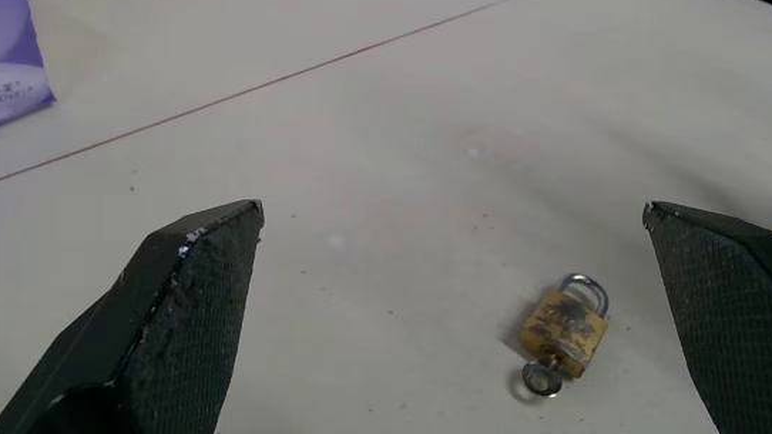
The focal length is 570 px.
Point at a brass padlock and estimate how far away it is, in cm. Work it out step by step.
Pixel: (563, 332)
Edges: (528, 319), (594, 352)
Span in the image = √((594 − 528)² + (352 − 319)²) = 74 px
Physical span ≈ 2.3 cm
Distance from the camera = focal length × physical span / span in the image = 570 × 2.3 / 74 = 17.7 cm
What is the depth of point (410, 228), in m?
0.216
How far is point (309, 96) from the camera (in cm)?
27.6
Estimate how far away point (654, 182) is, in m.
0.269
